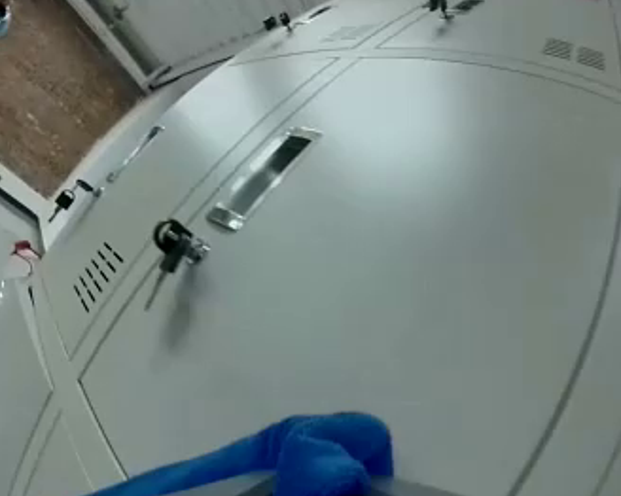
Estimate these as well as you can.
Distance from camera: which is greater, the surface at 332,114 or the surface at 197,284?
the surface at 332,114
Between the surface at 491,381 and the surface at 139,281, which is further from where the shot was taken?
the surface at 139,281
Please estimate how far the surface at 197,284 lies from the surface at 139,281.
~0.066 meters
If I'm looking through this camera, how far away is the surface at 375,216?
~0.155 meters
Is it more than 0.4 meters from the camera to the surface at 421,156? Write 1 for yes and 0 for no.
0
Estimate depth: the surface at 122,135.
~3.112 meters
